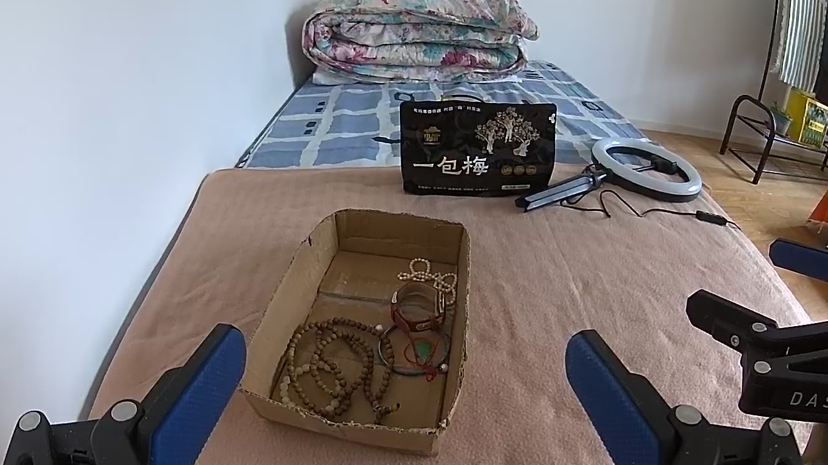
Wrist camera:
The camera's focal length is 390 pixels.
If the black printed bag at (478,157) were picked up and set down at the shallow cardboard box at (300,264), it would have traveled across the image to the left.
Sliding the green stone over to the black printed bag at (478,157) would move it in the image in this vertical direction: up.
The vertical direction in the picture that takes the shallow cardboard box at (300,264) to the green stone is down.
